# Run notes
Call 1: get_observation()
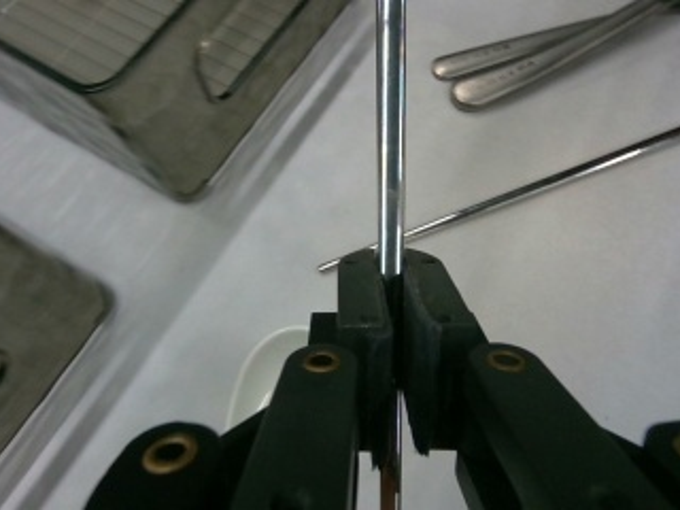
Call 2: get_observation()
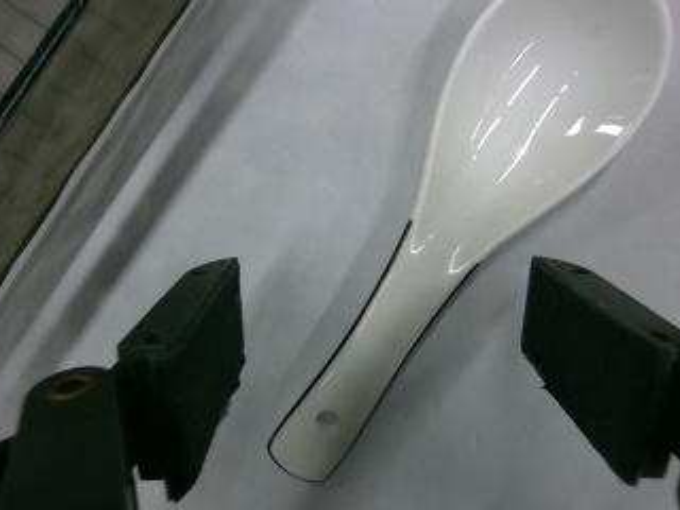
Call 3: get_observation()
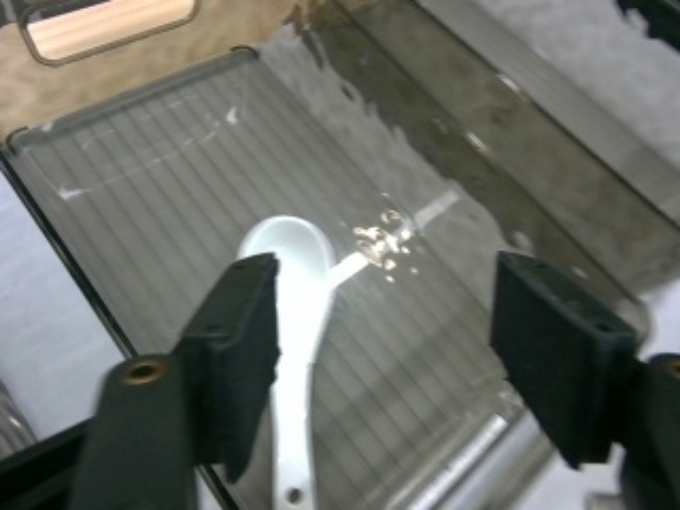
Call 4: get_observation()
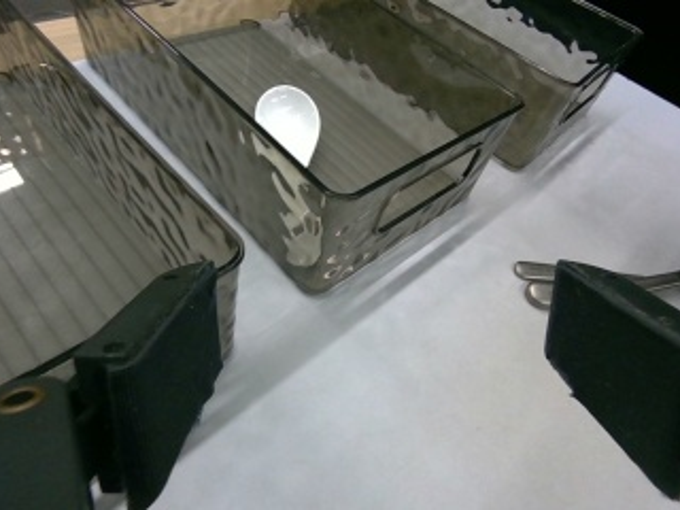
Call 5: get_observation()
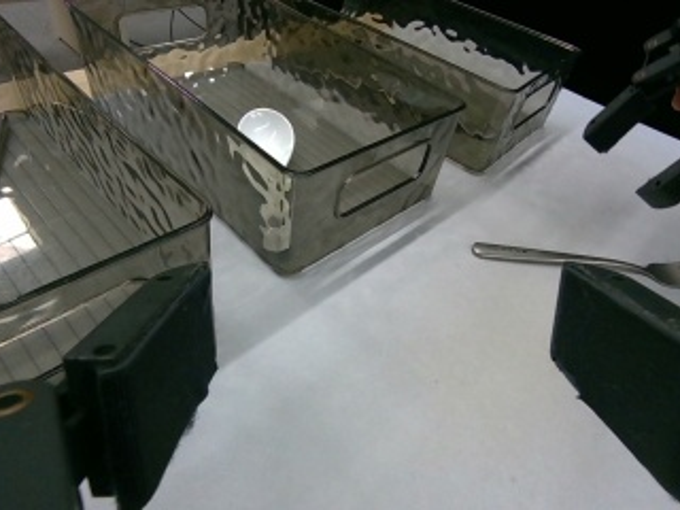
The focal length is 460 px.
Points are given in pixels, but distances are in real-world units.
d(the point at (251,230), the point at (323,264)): 49 millimeters
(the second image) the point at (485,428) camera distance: 116 millimeters
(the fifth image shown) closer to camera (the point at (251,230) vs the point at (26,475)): the point at (26,475)
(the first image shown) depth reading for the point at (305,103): 220 millimeters
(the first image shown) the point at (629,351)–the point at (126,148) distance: 201 millimeters
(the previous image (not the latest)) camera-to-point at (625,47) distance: 360 millimeters
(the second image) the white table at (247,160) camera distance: 119 millimeters
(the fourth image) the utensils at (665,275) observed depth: 292 millimeters
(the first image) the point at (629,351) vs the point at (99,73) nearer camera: the point at (629,351)
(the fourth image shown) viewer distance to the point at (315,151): 314 millimeters
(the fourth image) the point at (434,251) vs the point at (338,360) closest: the point at (338,360)
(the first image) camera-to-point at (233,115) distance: 196 millimeters
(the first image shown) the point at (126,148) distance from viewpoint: 165 millimeters
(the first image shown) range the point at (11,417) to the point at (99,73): 162 millimeters
